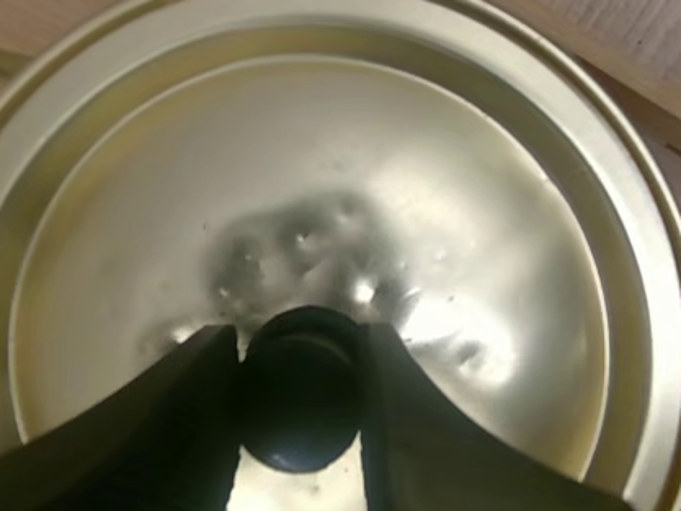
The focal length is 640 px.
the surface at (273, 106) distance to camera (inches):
5.5
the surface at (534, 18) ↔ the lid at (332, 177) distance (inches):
3.4
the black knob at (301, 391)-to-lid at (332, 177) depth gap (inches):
0.8
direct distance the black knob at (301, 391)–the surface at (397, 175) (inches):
2.0
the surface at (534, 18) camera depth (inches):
7.0
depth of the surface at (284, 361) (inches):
4.7
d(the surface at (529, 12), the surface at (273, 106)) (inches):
3.5
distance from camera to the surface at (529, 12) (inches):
7.0
